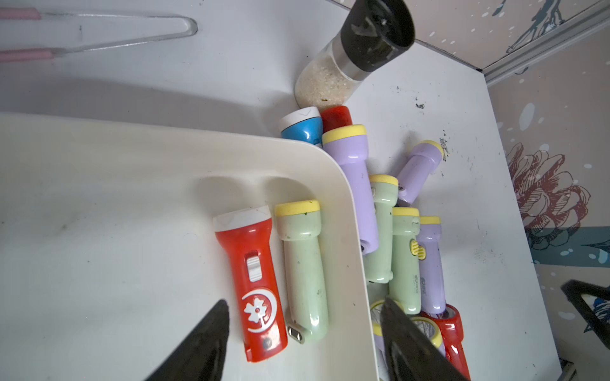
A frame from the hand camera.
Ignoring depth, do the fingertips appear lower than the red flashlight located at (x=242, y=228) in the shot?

yes

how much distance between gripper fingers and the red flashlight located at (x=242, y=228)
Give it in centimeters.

8.8

